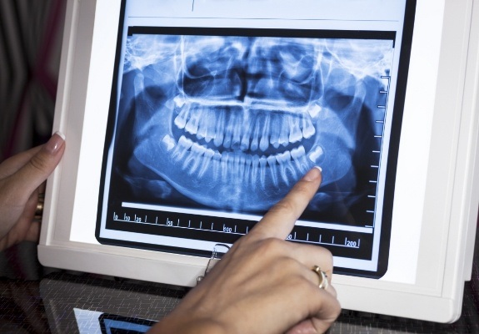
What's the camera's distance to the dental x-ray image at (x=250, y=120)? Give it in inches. 25.1 inches or so.
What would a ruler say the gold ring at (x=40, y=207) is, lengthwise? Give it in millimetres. It's 23 millimetres long.
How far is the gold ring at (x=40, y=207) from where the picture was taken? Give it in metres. 0.746 metres or so.
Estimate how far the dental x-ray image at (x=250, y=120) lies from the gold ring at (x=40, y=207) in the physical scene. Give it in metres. Somewhere around 0.214 metres.
